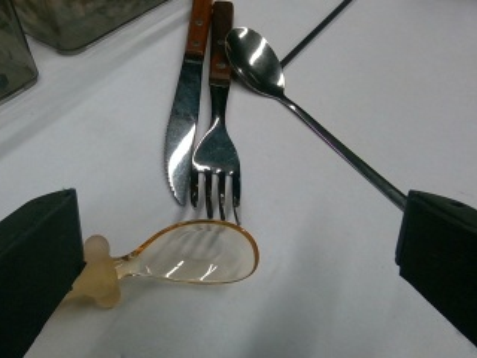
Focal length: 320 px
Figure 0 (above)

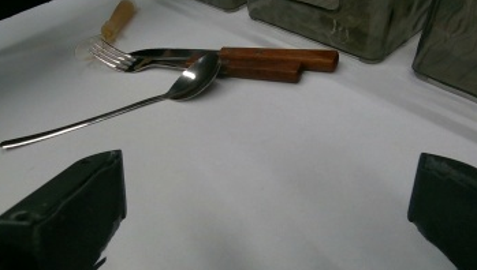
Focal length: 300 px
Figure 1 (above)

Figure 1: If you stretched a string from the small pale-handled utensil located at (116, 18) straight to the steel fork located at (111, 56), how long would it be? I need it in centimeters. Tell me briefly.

Looks like 7.6cm.

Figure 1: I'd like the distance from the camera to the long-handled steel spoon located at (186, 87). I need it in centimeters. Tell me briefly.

22.3cm from the camera.

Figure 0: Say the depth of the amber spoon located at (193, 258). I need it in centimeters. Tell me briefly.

About 12.3cm from the camera.

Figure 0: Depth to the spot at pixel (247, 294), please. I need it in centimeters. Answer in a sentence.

I'd say 12.6cm.

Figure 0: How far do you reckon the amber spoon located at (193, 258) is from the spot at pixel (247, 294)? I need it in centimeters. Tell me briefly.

Close to 2.5cm.

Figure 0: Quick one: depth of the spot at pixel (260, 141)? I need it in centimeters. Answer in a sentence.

It's about 17.7cm away.

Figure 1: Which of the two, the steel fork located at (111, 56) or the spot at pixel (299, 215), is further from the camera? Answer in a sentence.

It would be the steel fork located at (111, 56).

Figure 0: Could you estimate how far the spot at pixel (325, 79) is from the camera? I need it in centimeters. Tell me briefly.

Depth: 22.2cm.

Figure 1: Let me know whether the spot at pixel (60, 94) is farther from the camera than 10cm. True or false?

true

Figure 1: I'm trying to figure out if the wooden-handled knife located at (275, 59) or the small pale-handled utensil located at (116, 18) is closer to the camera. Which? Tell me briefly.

The wooden-handled knife.

